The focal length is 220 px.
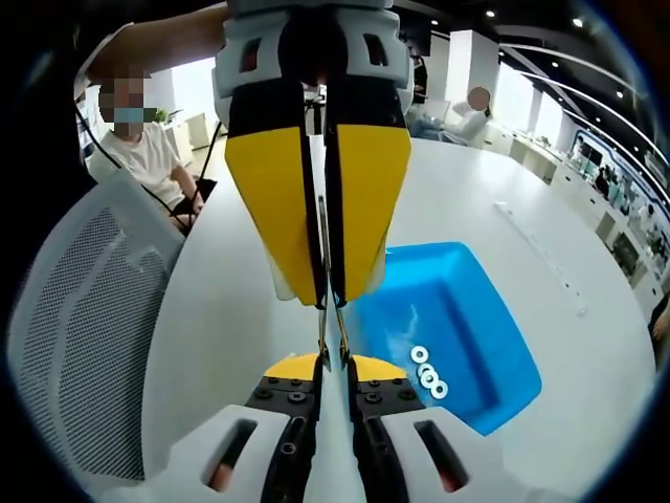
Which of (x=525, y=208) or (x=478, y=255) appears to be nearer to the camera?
(x=478, y=255)

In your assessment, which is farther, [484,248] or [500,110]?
[500,110]

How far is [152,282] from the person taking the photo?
0.210 meters

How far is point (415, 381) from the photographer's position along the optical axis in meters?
0.152

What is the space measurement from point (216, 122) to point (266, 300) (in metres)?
4.472

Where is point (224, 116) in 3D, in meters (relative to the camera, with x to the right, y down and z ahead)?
(-0.036, -0.045, 0.054)

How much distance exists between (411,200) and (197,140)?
404.2cm

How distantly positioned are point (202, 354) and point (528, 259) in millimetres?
453

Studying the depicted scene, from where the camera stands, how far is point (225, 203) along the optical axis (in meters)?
0.342

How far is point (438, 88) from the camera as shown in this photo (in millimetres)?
2711

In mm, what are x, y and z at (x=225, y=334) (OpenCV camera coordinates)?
(-105, 73, 179)

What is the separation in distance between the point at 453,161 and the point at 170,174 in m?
1.023

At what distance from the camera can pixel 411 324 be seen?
192 millimetres

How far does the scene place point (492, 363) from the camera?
0.147 m

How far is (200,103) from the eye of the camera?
275.2 cm

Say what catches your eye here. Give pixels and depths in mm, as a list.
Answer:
- container [461,315]: 193 mm

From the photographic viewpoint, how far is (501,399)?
0.120m

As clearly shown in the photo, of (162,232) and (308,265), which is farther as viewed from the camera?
(162,232)
